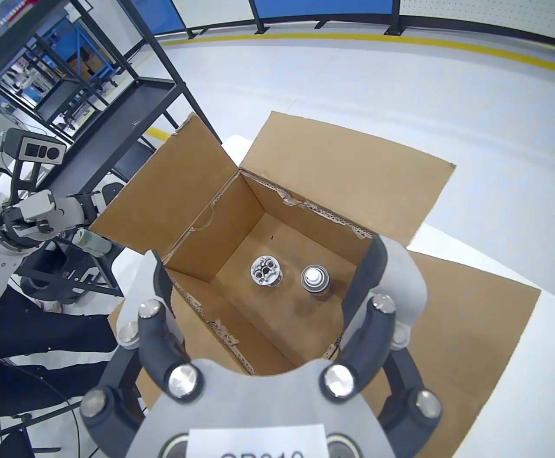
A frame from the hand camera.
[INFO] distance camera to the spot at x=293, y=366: 35.4 cm
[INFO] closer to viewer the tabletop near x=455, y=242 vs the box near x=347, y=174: the box
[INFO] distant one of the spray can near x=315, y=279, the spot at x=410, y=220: the spray can near x=315, y=279
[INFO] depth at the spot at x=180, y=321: 30.0 cm
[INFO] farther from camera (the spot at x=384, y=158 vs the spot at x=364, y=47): the spot at x=364, y=47
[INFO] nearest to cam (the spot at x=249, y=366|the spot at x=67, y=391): the spot at x=249, y=366
